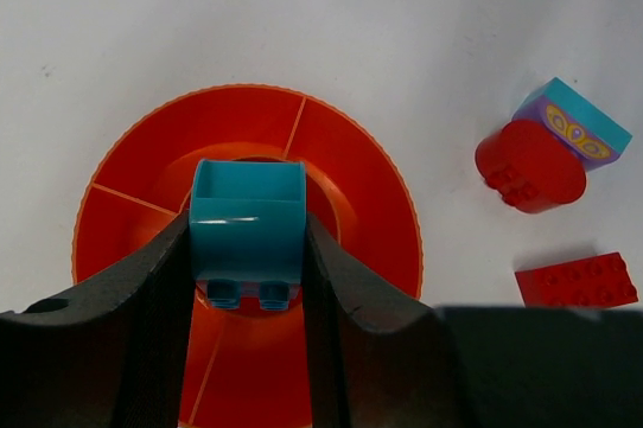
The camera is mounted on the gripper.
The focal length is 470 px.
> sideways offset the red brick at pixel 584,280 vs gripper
7.9 inches right
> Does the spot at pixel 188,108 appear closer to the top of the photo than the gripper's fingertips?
yes
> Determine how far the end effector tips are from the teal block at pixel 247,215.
0.9 inches
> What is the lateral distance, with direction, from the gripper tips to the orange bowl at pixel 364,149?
2.0 inches right
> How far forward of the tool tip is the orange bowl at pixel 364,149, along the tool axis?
2.6 inches
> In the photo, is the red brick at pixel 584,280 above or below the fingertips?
below
